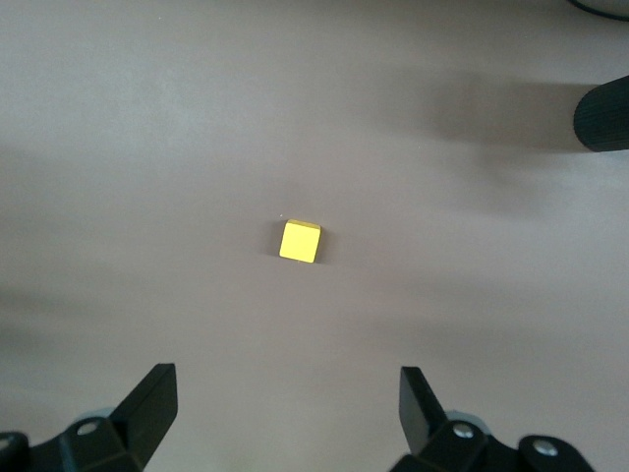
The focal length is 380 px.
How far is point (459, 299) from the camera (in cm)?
59.7
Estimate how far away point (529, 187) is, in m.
0.568
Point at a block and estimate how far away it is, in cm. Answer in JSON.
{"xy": [300, 243], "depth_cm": 53.6}
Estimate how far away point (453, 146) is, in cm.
56.0
